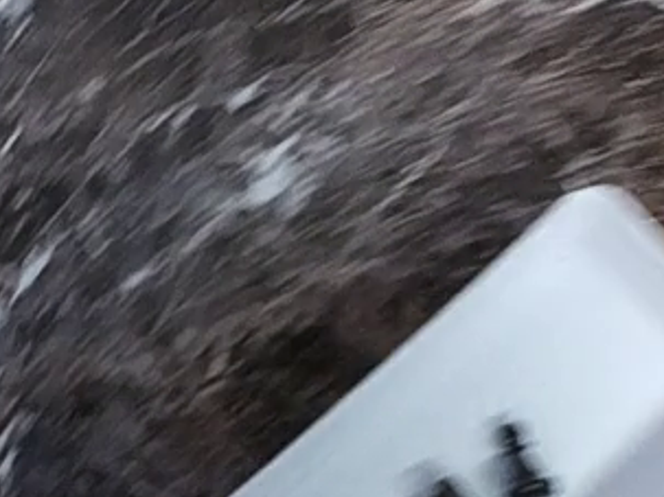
Question: From this vantage point, how far off is point (147, 377)?
Answer: about 22.9 cm

Question: Would you say point (143, 283) lies more than 57 cm from where the camera is?
Answer: no

Question: Please tell me the depth of point (130, 373) as seen from the camera.
Answer: about 23.0 cm

Question: Straight-line distance, point (147, 377) to point (143, 283)?
Answer: about 3.1 cm

Question: What depth does the camera see point (51, 209) at?
Answer: about 25.6 cm

